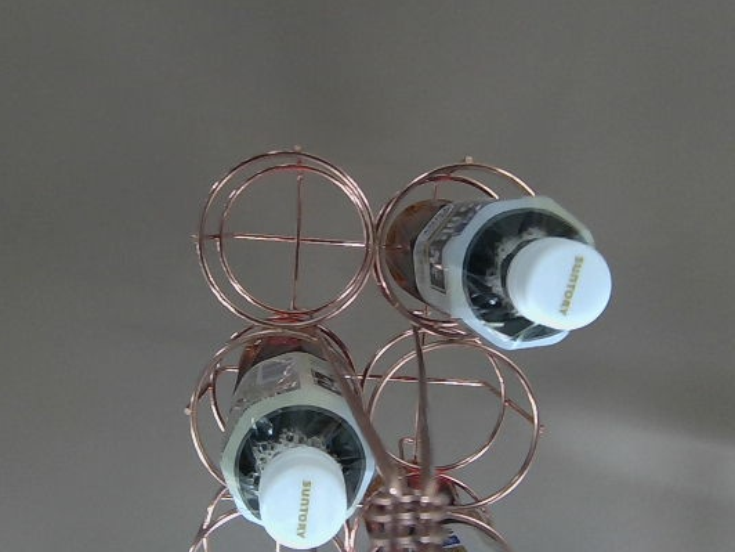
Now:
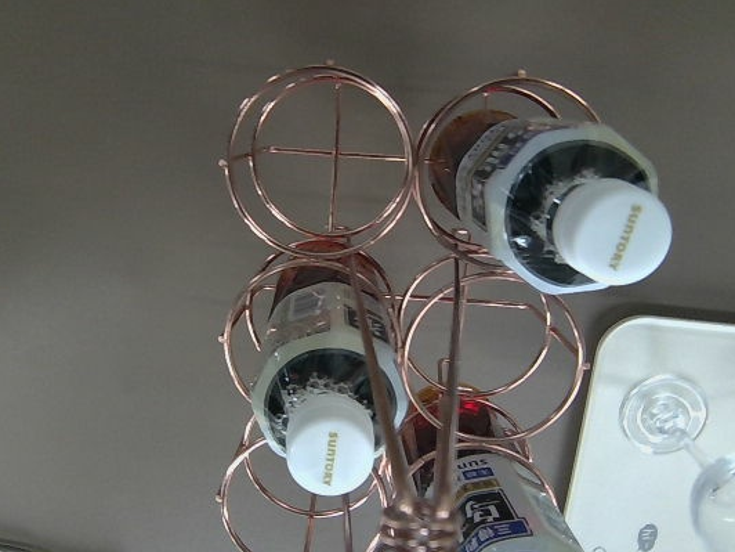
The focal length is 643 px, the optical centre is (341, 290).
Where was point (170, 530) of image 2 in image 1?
out of view
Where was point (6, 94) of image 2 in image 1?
out of view
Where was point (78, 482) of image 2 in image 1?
out of view
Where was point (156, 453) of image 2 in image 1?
out of view
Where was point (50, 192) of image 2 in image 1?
out of view
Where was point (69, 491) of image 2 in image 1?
out of view
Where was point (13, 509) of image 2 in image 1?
out of view
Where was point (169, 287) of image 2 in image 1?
out of view
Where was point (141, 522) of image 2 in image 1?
out of view
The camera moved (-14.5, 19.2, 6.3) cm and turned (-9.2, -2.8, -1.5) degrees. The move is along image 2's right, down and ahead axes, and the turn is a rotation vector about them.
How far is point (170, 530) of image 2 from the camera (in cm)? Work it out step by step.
Match in image 1: out of view, so can't triangulate
Depth ≈ 58.7 cm
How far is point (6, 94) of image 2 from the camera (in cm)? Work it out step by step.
Match in image 1: out of view, so can't triangulate
Depth ≈ 50.2 cm
